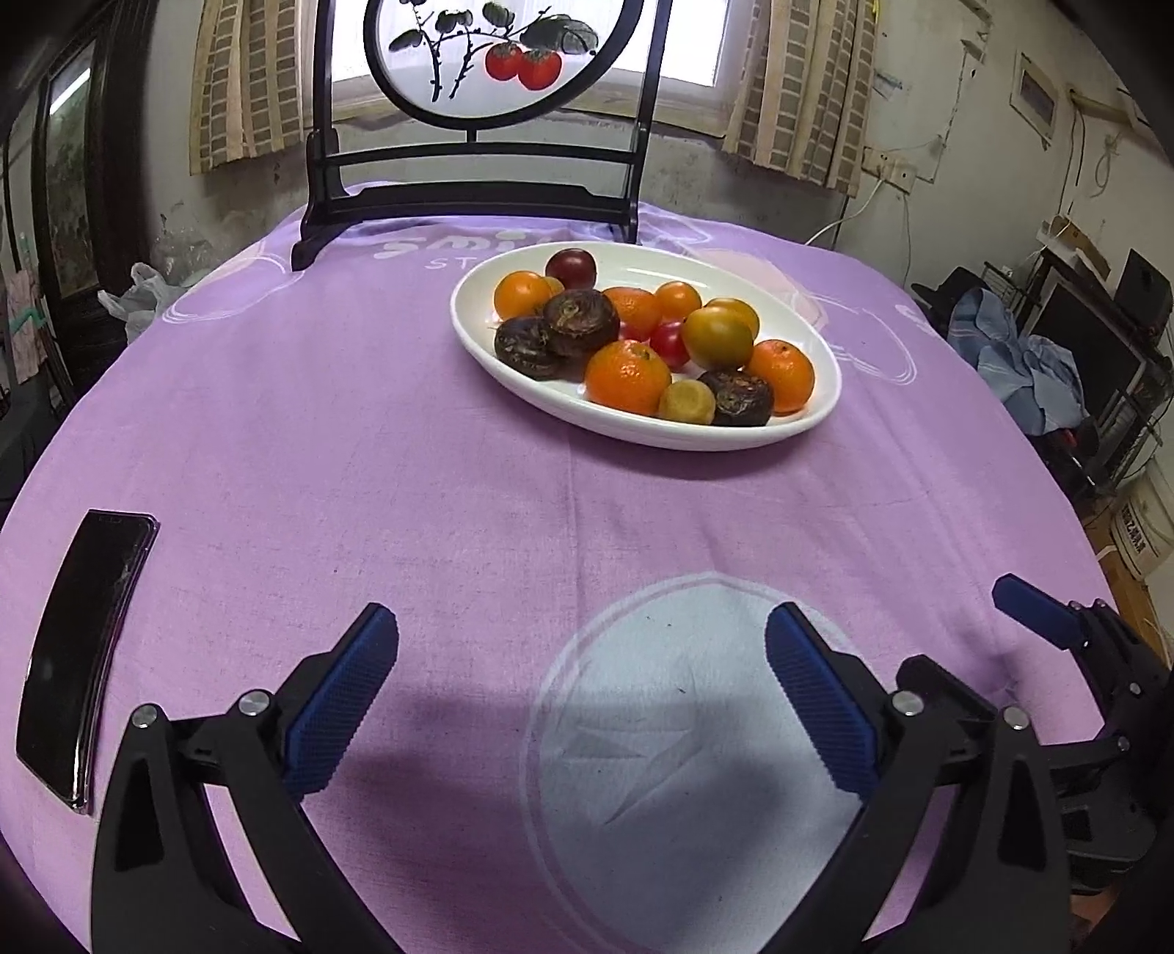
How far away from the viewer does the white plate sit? 35.4 cm.
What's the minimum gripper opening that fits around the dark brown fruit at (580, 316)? 3.6 cm.
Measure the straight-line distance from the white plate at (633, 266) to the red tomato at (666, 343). 13.9 cm.
